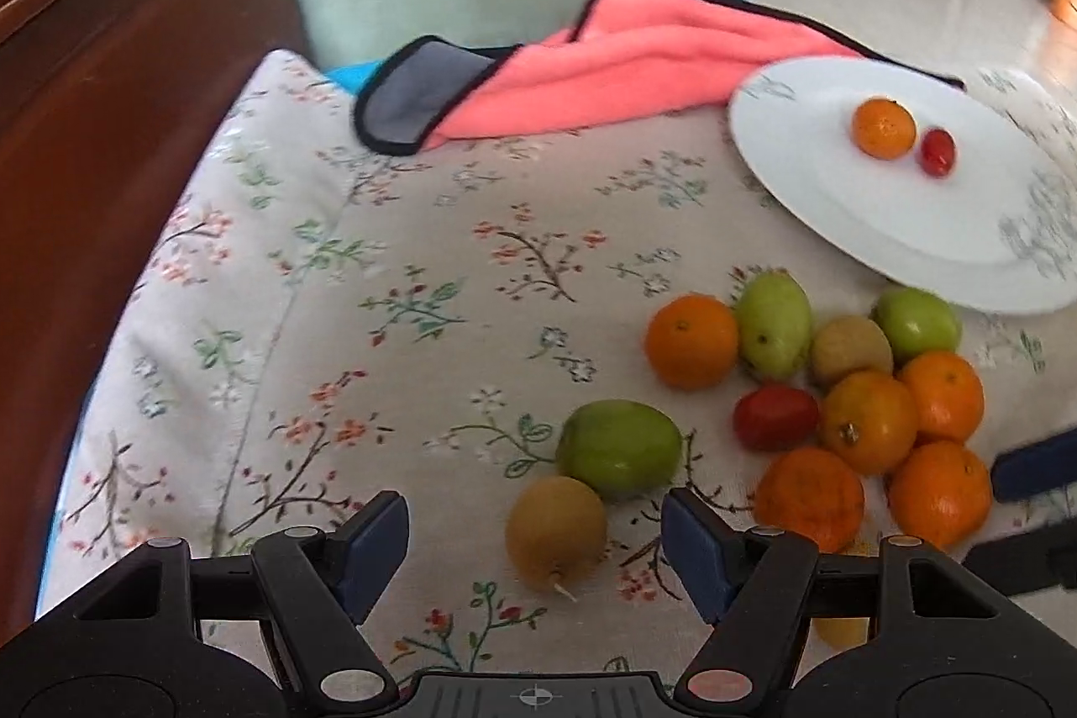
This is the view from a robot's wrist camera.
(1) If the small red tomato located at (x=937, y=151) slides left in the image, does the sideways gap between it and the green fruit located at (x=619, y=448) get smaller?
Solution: Yes
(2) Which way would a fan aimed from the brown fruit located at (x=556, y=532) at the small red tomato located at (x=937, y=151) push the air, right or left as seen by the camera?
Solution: Right
